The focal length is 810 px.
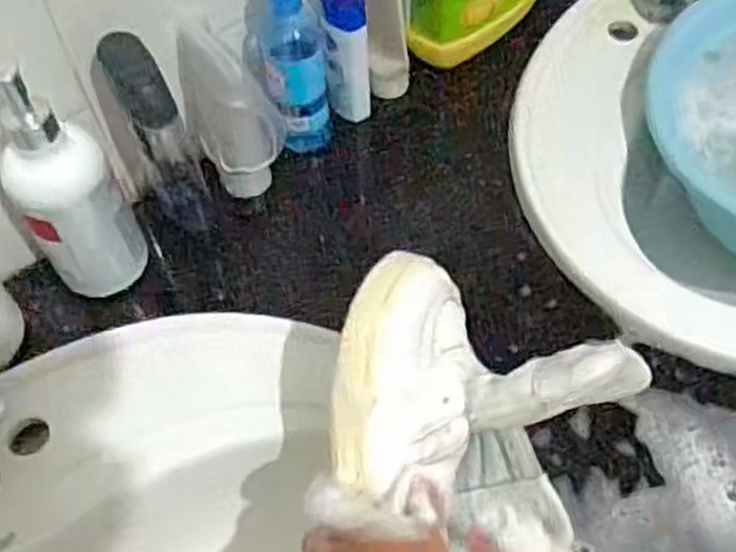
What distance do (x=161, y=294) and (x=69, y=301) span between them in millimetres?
70

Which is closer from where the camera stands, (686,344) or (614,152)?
(686,344)

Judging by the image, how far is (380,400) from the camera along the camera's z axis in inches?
18.04

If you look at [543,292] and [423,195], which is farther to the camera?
[423,195]

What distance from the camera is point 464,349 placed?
19.10 inches

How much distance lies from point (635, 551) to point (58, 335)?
1.434ft

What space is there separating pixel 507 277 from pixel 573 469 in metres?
0.16

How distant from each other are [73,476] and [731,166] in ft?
1.81

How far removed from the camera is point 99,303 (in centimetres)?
64.1

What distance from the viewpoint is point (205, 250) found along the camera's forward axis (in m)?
0.67

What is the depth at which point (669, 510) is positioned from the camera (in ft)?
1.75

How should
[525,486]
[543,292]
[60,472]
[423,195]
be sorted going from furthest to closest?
[423,195], [543,292], [60,472], [525,486]

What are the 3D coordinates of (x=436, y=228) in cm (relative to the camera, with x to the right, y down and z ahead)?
(5.7, -3.9, 67.3)

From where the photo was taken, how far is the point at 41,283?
2.026 feet

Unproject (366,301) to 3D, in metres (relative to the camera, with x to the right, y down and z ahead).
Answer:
(-0.001, 0.015, 0.472)

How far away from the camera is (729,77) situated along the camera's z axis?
2.360ft

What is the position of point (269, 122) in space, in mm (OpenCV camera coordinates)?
(-76, -119, 630)

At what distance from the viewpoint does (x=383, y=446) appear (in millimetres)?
457

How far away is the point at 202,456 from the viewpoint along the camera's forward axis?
565 millimetres

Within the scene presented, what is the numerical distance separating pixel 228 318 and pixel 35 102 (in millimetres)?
190

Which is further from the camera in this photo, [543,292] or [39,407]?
[543,292]

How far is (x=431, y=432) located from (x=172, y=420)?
0.20 m

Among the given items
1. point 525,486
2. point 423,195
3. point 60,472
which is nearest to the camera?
point 525,486
